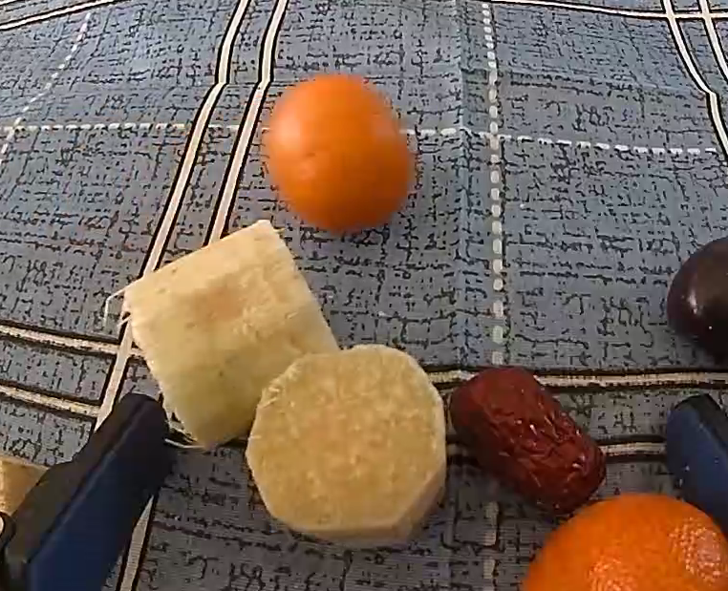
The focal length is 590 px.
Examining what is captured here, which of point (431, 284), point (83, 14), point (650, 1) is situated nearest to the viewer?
point (431, 284)

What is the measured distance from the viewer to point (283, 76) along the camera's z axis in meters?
0.168

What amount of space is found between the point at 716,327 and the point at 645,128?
2.85 inches

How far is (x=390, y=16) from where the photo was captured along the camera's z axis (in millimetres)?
179

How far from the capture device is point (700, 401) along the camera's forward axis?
9.9 cm

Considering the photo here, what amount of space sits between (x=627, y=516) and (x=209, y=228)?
0.372 feet

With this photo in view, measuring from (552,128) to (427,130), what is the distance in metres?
0.035

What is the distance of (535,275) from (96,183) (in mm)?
121

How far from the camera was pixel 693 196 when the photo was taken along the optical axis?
137 mm

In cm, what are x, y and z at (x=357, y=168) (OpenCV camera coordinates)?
(-0.1, -2.6, 12.0)

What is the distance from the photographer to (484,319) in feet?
0.413

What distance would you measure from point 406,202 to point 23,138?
0.129 m

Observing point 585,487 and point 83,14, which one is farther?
point 83,14

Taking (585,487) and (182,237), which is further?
(182,237)

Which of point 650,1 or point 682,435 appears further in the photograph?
point 650,1

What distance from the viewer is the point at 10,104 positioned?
177mm

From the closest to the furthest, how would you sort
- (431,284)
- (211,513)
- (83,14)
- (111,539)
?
(111,539) → (211,513) → (431,284) → (83,14)

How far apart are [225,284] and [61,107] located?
0.415 ft

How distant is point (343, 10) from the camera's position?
18.2 centimetres

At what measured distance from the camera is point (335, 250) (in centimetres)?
13.8

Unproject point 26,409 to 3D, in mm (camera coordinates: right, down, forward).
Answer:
(-80, 29, 121)

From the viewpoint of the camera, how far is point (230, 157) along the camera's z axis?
155 millimetres

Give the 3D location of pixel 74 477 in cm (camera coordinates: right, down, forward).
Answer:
(-4.7, 3.1, 8.5)
